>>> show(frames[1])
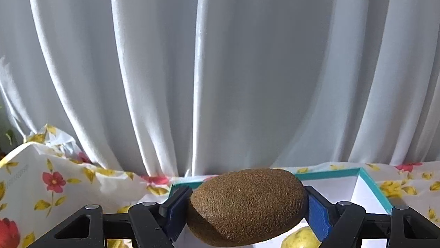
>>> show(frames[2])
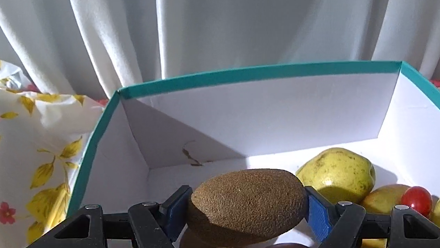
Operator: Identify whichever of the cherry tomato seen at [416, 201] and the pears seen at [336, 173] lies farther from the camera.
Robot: The pears
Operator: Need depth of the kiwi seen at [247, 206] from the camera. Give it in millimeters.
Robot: Approximately 119 mm
